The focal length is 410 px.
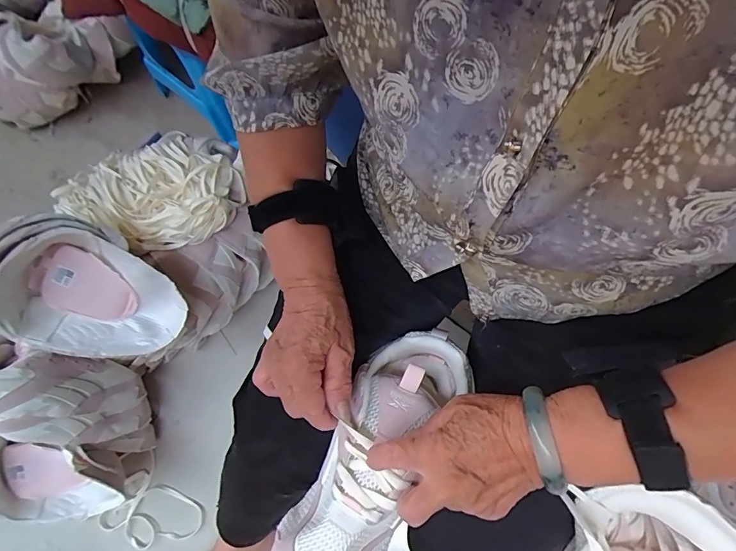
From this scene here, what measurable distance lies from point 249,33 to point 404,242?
0.621ft

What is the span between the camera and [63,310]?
57.1 centimetres

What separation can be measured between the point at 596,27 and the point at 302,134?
21.3 cm

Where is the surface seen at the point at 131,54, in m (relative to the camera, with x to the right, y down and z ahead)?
(-0.509, -0.477, 0.890)

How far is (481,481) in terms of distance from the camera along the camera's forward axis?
269 mm

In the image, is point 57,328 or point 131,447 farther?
point 131,447

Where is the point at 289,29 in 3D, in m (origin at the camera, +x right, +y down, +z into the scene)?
(-0.053, -0.169, 0.282)

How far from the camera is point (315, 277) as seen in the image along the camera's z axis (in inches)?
12.76

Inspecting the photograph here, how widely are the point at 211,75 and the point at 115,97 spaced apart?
863 mm

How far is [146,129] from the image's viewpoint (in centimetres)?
97.1

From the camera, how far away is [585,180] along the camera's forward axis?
0.195 meters

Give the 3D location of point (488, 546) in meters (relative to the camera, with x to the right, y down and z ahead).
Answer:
(0.098, 0.220, 0.334)

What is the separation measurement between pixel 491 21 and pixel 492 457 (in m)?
0.249

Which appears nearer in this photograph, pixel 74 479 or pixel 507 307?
pixel 507 307

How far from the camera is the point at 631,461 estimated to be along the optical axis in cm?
23.6

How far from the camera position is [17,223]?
53.8 centimetres

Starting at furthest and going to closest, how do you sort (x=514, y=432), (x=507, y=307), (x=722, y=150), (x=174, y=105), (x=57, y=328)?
1. (x=174, y=105)
2. (x=57, y=328)
3. (x=507, y=307)
4. (x=514, y=432)
5. (x=722, y=150)

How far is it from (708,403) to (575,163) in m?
0.148

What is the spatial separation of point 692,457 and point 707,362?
5.4 cm

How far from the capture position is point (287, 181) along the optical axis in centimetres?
31.7

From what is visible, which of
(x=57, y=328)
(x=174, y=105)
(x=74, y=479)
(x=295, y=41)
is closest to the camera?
(x=295, y=41)

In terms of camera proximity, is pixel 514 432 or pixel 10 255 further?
pixel 10 255

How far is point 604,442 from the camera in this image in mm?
242
